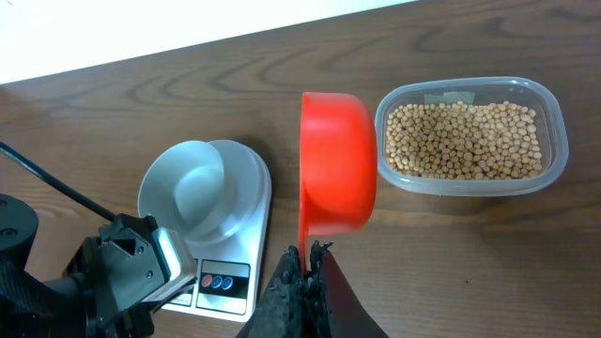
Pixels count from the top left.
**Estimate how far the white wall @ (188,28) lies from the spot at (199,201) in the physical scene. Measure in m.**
0.35 m

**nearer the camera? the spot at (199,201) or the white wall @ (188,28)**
The spot at (199,201)

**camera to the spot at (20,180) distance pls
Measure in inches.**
23 in

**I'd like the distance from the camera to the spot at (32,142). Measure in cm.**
64 cm

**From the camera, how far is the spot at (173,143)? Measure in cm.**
50 cm

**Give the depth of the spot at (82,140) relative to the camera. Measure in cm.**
59 cm

